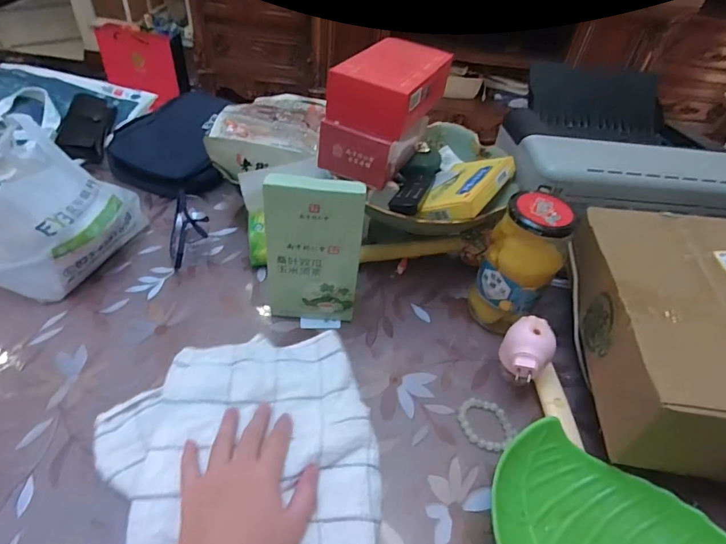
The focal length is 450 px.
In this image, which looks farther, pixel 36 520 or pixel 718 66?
pixel 718 66

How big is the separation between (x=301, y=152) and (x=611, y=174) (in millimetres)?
438

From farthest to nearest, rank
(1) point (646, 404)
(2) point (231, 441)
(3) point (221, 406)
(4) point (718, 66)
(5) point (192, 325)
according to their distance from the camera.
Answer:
(4) point (718, 66) → (5) point (192, 325) → (3) point (221, 406) → (2) point (231, 441) → (1) point (646, 404)

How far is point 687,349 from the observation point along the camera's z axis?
0.432 meters

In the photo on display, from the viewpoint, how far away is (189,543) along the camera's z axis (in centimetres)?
36.4

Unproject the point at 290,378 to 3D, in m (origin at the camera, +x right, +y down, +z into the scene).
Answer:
(-0.085, 0.127, 0.536)

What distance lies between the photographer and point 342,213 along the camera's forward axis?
1.646ft

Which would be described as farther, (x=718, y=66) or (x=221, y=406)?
(x=718, y=66)

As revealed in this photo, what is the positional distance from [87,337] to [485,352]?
0.511 m

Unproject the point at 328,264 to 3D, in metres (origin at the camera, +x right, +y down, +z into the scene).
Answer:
(-0.042, -0.009, 0.547)

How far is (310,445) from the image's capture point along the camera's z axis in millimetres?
457

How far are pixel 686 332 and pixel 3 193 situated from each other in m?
0.776

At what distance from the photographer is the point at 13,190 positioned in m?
0.561

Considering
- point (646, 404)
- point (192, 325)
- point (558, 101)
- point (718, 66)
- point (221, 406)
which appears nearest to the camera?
point (646, 404)

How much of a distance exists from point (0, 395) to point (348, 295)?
403 millimetres

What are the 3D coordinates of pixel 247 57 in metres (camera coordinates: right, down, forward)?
(-0.492, -0.911, 1.931)

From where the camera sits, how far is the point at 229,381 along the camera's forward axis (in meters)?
0.525

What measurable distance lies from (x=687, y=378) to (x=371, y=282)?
406mm

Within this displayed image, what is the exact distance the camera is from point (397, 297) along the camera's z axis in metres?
0.671

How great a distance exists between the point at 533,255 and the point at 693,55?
6.301ft

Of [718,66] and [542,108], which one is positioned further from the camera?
[718,66]

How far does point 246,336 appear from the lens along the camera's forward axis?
0.589m

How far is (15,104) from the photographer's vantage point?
2.967 feet
